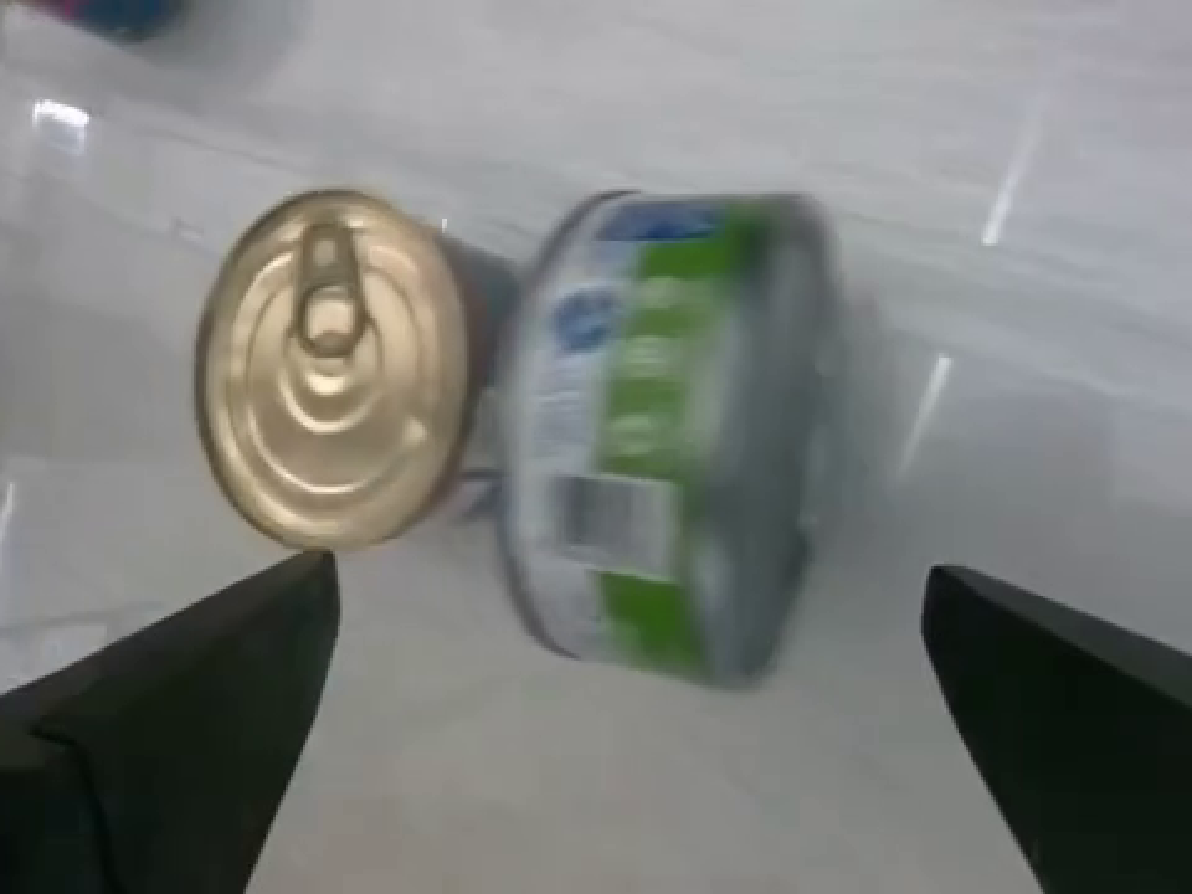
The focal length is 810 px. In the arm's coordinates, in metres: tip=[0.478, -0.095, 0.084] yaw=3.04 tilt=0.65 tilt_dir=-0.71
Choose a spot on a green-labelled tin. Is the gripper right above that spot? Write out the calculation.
Green-labelled tin: at (666, 440)
Where the gripper would land: (670, 580)
Offset right in the picture ≈ 0.000 m
Offset up in the picture ≈ 0.020 m
Picture right, in the arm's axes = (cos(yaw), sin(yaw)) = (cos(3.04), sin(3.04)) = (-0.995, 0.101)
Picture up, in the arm's axes = (-sin(yaw), cos(yaw)) = (-0.101, -0.995)
Move = offset right × picture right + offset up × picture up = 0.000 × (-0.995, 0.101) + 0.020 × (-0.101, -0.995) = (-0.002, -0.020) m
Goal = tip + move = (0.478, -0.095) + (-0.002, -0.020) = (0.476, -0.115) m
Distance to move = √((-0.002)² + (-0.020)²) = 0.02010 m
Lined up (within 0.02 m)? 0.02010 ≥ 0.02, so no
